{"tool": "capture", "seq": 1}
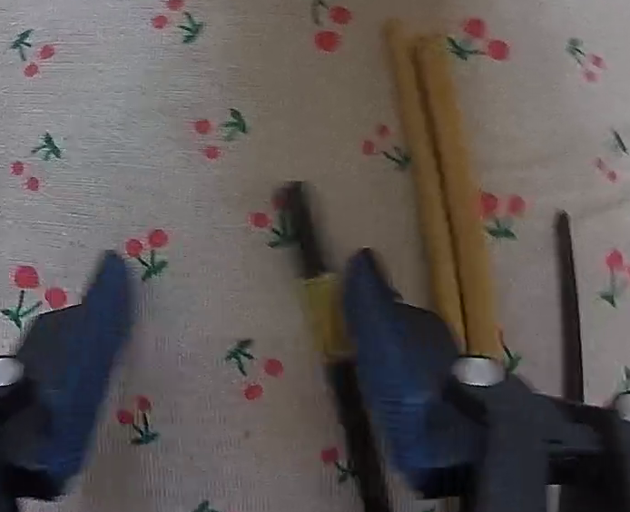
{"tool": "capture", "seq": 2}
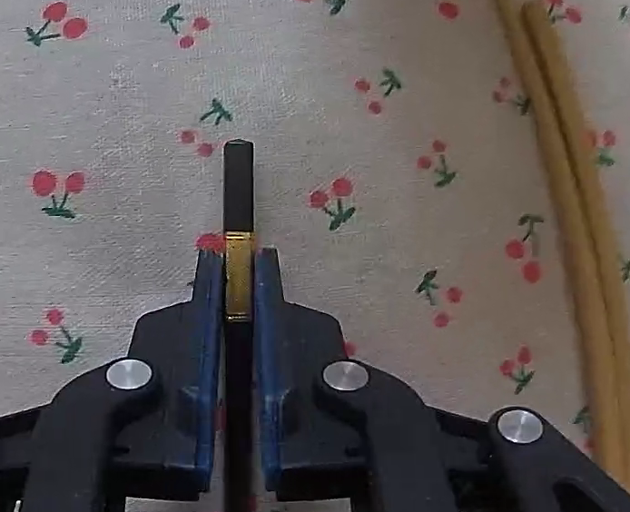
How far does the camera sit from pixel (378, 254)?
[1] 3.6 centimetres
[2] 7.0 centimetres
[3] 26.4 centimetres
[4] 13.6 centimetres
4
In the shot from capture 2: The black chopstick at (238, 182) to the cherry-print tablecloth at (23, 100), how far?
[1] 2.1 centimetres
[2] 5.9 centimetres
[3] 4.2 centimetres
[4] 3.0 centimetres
2
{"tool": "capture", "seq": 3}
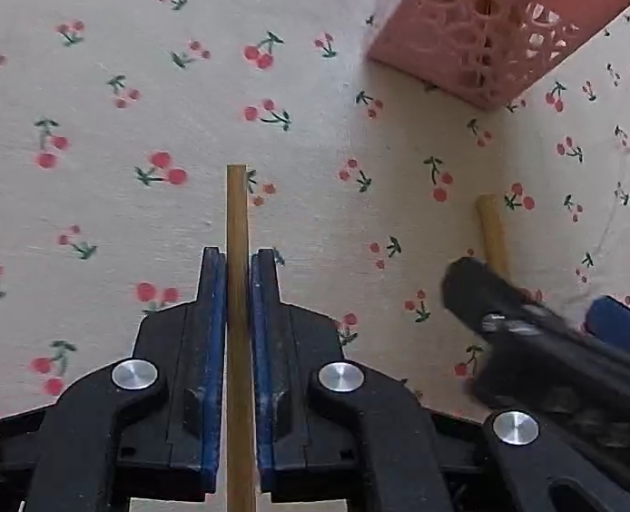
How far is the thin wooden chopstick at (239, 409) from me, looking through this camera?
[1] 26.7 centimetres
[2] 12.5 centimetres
2
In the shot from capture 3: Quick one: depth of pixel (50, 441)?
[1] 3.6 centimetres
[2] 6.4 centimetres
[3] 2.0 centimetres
2
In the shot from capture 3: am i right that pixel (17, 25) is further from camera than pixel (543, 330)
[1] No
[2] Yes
2
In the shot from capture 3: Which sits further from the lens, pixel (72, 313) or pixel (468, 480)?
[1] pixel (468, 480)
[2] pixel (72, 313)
2
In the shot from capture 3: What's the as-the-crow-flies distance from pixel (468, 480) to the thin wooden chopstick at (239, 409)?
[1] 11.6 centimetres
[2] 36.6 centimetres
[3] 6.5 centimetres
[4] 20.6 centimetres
3
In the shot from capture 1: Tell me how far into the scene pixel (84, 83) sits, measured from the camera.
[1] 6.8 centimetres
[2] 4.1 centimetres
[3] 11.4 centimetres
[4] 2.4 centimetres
3
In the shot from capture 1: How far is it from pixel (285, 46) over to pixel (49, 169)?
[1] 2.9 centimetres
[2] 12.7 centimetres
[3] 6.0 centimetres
3
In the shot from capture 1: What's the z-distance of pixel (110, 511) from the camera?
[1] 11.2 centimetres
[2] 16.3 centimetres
1
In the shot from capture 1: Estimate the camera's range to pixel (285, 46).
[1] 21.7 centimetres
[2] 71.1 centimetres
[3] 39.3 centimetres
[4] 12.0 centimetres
4
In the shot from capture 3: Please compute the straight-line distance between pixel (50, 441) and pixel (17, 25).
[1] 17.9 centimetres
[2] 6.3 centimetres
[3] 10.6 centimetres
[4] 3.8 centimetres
1
